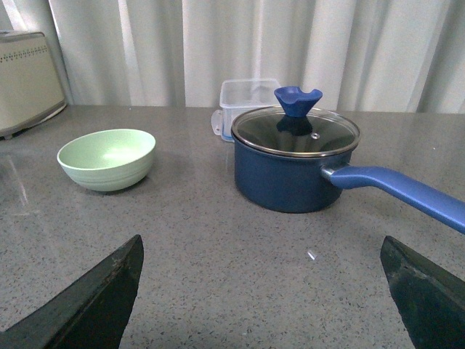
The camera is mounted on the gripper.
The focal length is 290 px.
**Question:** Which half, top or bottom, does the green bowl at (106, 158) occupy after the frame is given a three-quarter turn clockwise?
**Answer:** bottom

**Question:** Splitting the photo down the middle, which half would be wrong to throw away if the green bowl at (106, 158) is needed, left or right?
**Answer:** left

